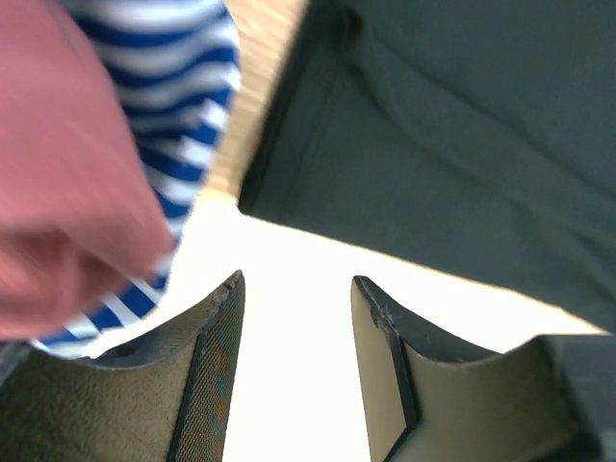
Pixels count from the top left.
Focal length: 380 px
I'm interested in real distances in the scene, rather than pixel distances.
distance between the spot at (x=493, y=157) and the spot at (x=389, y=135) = 70 millimetres
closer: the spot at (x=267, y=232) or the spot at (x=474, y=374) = the spot at (x=474, y=374)
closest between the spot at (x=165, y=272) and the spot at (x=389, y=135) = the spot at (x=165, y=272)
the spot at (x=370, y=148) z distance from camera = 189 millimetres
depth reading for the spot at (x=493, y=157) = 215 millimetres
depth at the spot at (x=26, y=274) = 69 millimetres
